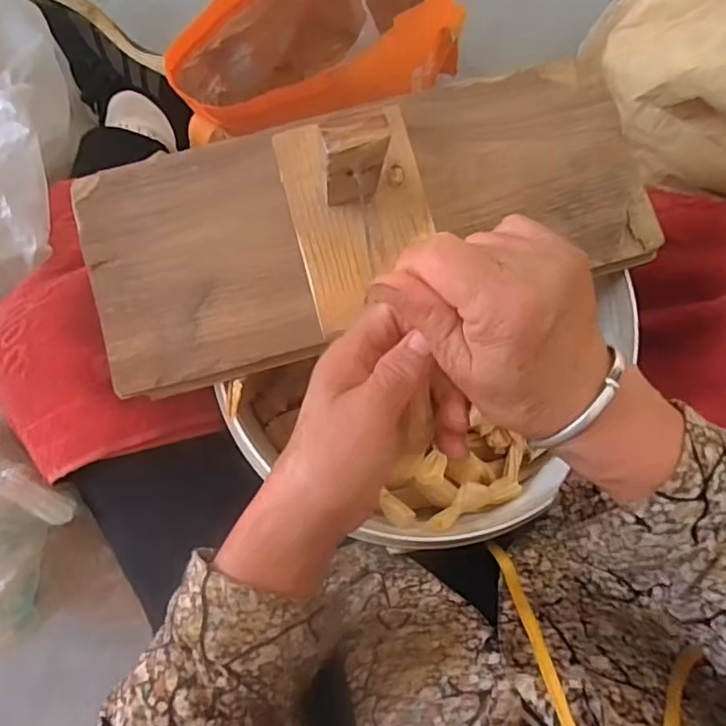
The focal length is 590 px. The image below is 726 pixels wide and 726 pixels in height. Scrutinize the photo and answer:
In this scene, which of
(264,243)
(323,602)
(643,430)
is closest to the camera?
(643,430)

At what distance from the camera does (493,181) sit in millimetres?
414

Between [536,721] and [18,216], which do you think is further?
[18,216]

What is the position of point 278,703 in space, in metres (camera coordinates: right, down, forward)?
(-0.042, 0.168, 0.289)

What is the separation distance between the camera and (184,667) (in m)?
0.268

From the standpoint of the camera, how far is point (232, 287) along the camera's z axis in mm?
399

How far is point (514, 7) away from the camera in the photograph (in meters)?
0.829

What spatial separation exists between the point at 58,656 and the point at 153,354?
1.804ft

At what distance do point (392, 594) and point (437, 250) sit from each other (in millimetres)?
257

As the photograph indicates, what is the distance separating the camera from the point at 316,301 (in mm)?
383

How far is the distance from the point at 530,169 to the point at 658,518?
0.255 metres

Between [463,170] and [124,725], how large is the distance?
0.382 meters

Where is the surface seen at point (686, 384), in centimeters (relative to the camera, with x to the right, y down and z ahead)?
(25.2, 1.7, 45.6)

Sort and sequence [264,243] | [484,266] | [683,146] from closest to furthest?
[484,266]
[264,243]
[683,146]

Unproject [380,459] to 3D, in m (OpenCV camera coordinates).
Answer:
(0.008, 0.046, 0.276)

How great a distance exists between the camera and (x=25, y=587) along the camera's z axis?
433mm

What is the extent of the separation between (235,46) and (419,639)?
1.823ft

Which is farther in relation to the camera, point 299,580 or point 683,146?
point 683,146

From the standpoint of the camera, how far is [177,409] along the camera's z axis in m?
0.423

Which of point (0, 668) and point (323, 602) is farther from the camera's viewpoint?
point (0, 668)

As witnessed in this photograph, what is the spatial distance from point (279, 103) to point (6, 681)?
717 mm

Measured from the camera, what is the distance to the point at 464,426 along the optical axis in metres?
0.287

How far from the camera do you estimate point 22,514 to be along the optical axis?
0.424m
